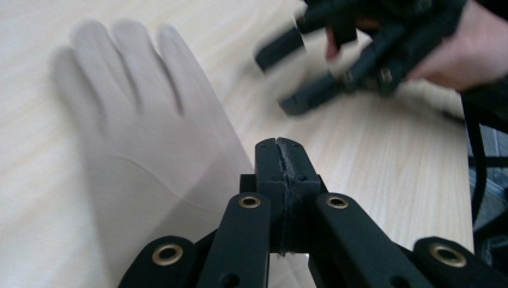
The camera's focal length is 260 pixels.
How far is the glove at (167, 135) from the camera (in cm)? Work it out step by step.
True span: about 10.0 cm
Opposite edges: (84, 158), (226, 119)
Span in pixels = sqrt((226 - 84)^2 + (158 - 119)^2) = 147 px
Distance = focal length * true span / span in pixels = 260 * 10.0 / 147 = 17.7 cm
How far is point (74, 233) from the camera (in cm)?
13.7
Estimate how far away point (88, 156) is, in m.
0.162
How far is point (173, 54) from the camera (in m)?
0.236
